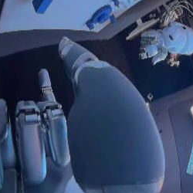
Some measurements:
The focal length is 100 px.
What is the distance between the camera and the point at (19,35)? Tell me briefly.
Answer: The range from the camera to the point at (19,35) is 14.7 cm.
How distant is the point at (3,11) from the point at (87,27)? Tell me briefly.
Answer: The straight-line distance between the point at (87,27) and the point at (3,11) is 25.7 cm.
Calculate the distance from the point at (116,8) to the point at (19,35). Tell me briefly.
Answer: The point at (19,35) lies at a distance from the point at (116,8) of about 28.3 cm.
